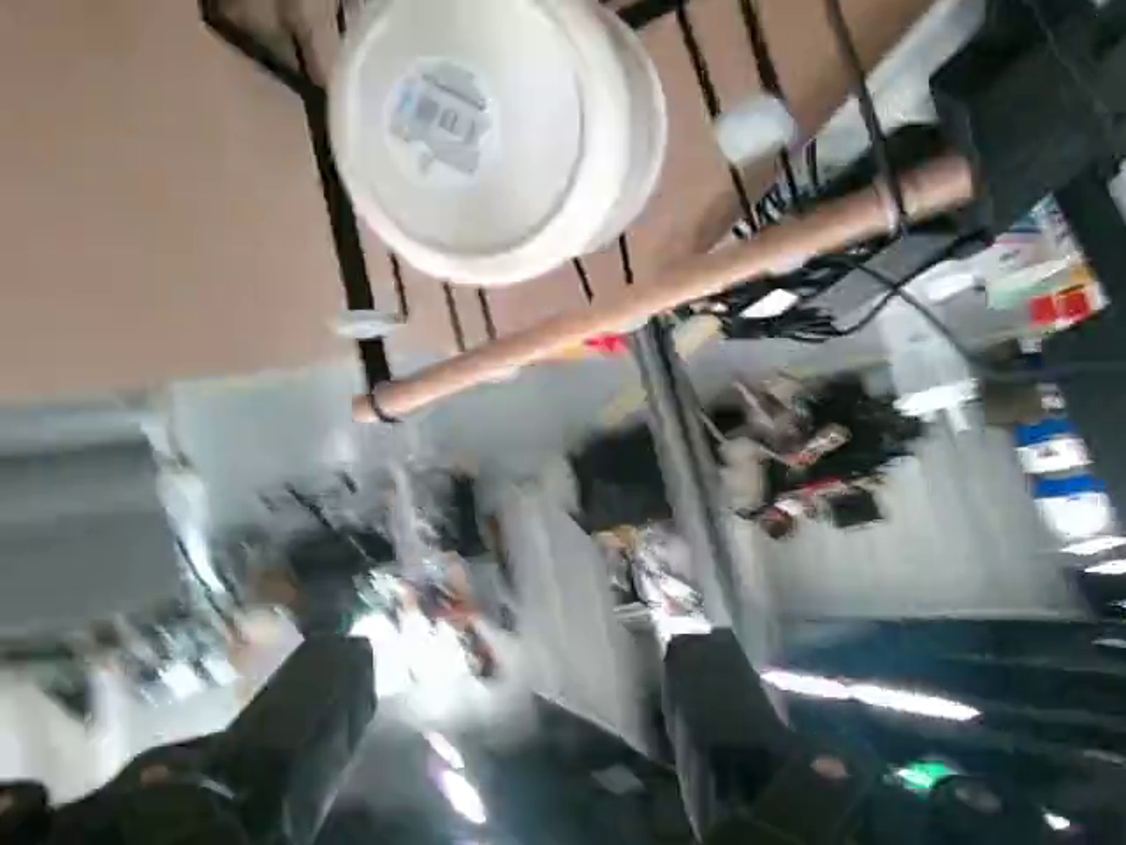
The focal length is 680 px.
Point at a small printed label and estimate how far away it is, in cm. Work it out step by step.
Position in the image: (447, 115)
Endpoints: (387, 124), (497, 124)
Size in the image = 497 - 387 = 110 px
Real size ~ 3.2 cm
Distance from the camera = focal length * real size / size in the image = 680 * 3.2 / 110 = 19.8 cm
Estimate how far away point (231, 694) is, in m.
5.43
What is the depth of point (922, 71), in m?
0.46
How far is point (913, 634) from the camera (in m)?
5.85
